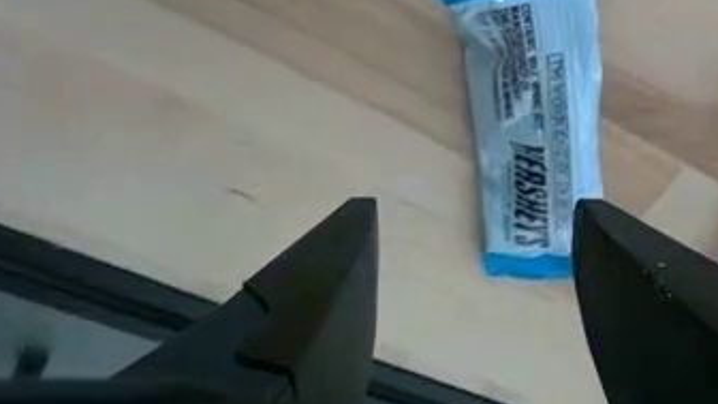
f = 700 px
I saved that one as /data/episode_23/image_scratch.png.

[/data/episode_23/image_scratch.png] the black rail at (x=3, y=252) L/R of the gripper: Left.
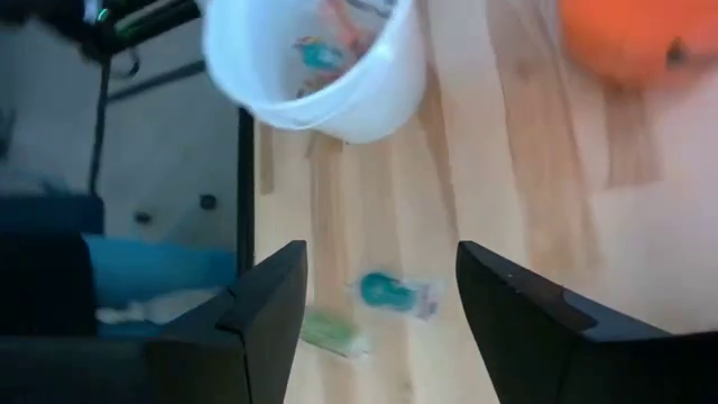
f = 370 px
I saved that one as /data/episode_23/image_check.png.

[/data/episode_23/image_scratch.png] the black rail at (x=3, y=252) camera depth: 17 cm.
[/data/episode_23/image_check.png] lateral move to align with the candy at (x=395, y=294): 2 cm to the right.
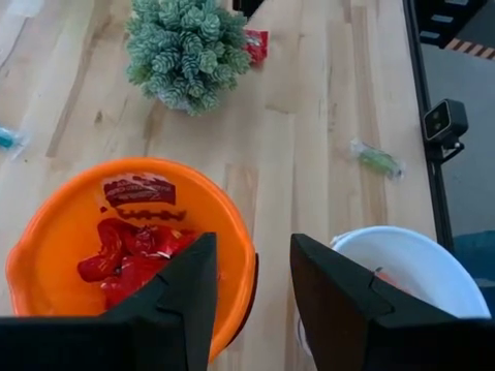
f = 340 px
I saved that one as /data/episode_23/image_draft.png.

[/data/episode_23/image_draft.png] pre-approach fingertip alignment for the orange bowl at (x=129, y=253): 10 cm to the left / 11 cm down.
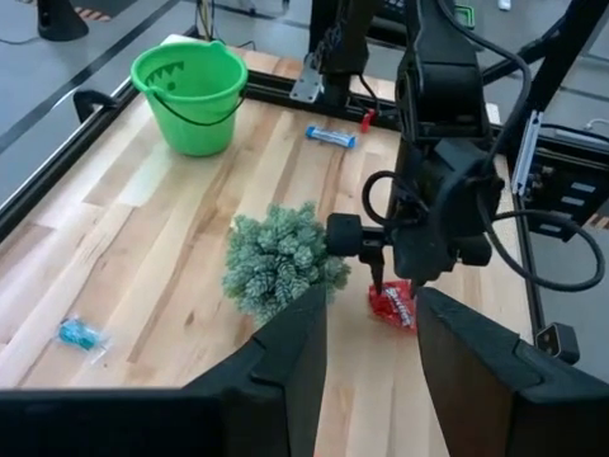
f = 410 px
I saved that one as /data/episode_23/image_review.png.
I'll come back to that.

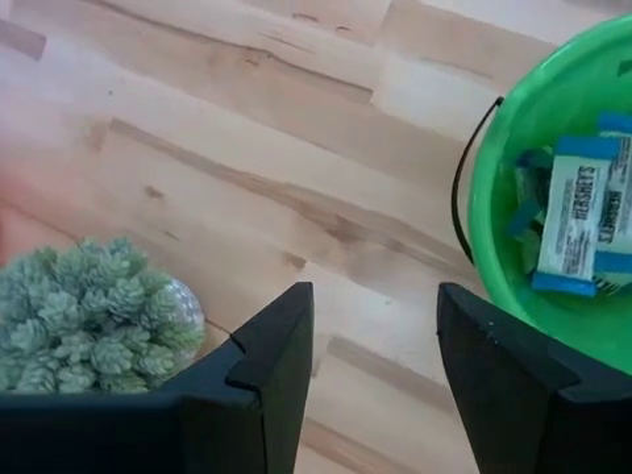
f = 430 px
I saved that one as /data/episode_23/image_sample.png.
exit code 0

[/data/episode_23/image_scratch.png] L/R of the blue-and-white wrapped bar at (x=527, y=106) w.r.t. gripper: Right.
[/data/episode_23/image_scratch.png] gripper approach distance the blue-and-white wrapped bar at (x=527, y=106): 5 cm.
